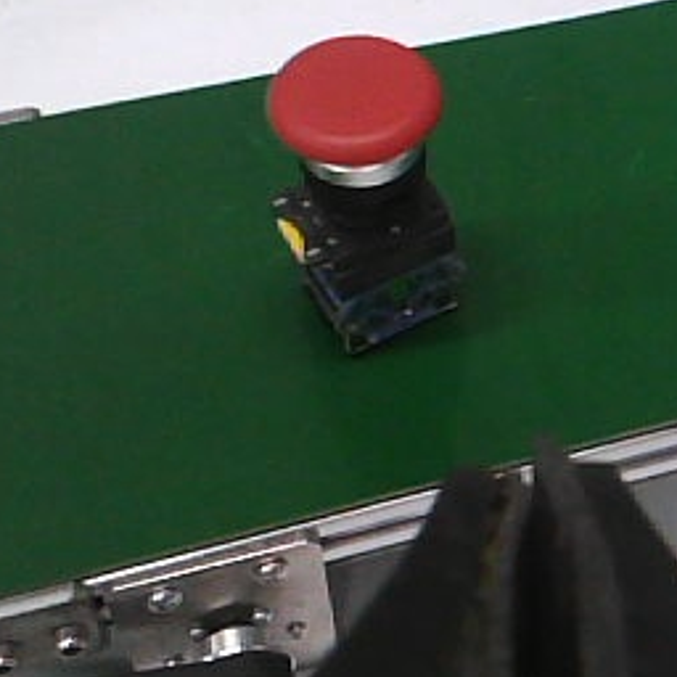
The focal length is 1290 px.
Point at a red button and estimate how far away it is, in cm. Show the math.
Pixel: (358, 99)
Edge pixels: (268, 101), (440, 101)
Span in the image = 440 - 268 = 172 px
Real span ≈ 3.7 cm
Distance from the camera = focal length × real span / span in the image = 1290 × 3.7 / 172 = 27.8 cm
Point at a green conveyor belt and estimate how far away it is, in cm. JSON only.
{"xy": [48, 363], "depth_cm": 32.7}
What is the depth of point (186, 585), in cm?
29.8
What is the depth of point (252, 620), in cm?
31.4
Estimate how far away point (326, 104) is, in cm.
27.7
